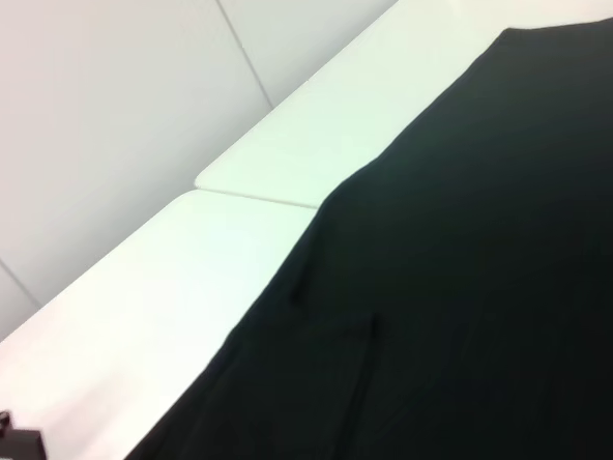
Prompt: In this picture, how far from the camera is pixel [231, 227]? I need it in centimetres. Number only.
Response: 63.1

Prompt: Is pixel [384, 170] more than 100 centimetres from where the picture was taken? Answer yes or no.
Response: No.

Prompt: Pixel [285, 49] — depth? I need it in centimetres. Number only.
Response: 87.0

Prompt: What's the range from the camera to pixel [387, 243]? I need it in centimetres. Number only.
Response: 48.5

